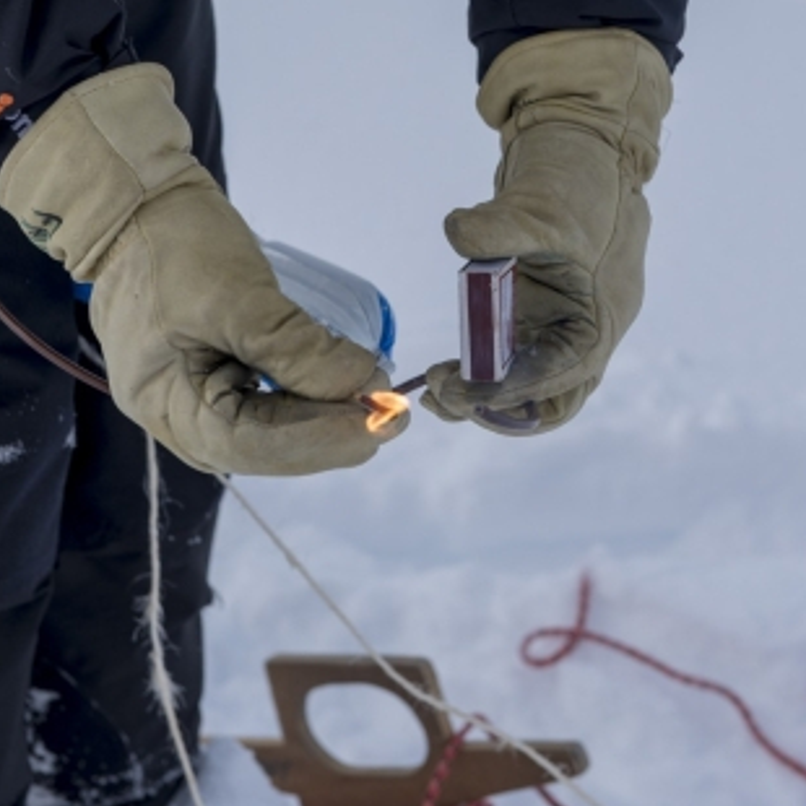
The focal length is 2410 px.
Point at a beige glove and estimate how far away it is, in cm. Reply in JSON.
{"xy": [183, 289], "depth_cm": 107.8}
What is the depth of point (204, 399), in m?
1.082
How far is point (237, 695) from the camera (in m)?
1.651
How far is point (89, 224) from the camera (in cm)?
109.0
